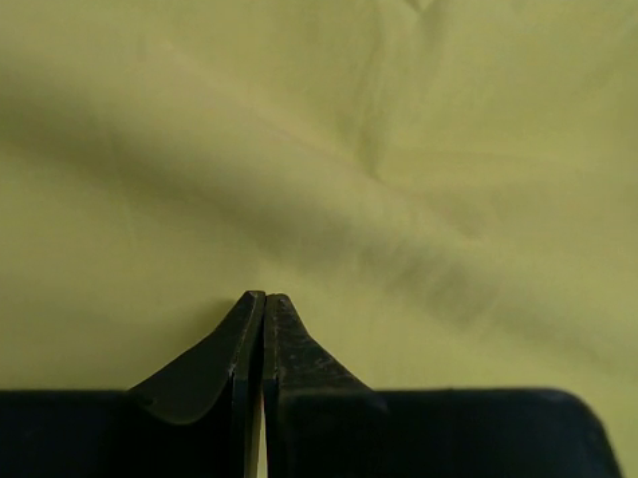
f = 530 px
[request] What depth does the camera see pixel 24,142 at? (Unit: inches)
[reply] 5.9 in.
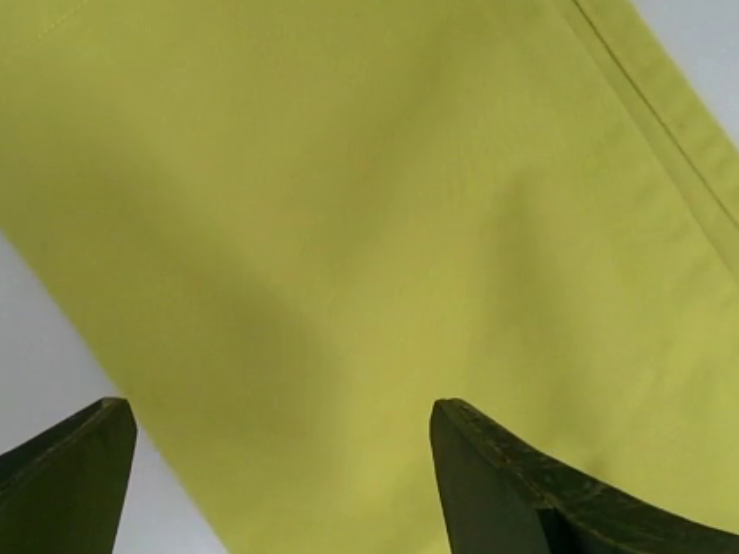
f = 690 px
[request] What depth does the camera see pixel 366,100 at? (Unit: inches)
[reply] 8.7 in.
